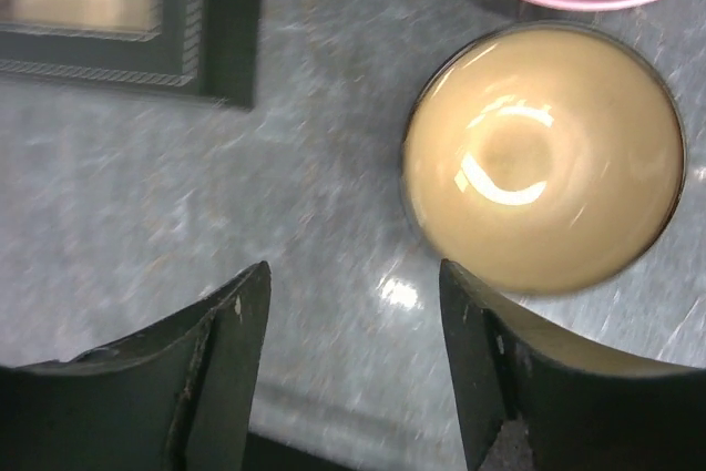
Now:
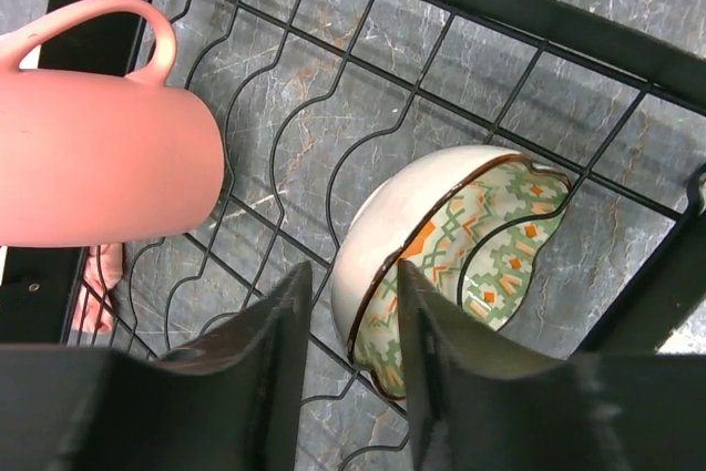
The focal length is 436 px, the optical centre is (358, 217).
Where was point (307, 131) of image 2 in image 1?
out of view
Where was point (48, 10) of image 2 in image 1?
out of view
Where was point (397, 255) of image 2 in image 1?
moved
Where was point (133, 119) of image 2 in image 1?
out of view
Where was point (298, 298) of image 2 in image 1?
on the gripper
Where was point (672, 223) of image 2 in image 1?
out of view
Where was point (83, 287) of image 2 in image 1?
out of view
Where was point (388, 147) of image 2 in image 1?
out of view
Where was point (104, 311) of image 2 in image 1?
out of view
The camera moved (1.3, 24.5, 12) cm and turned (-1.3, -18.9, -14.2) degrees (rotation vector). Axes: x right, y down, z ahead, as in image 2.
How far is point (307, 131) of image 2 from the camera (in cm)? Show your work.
Match in image 1: out of view, so can't triangulate
Depth ≈ 23.3 cm
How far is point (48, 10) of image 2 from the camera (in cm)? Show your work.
Match in image 1: out of view, so can't triangulate
Depth ≈ 20.8 cm
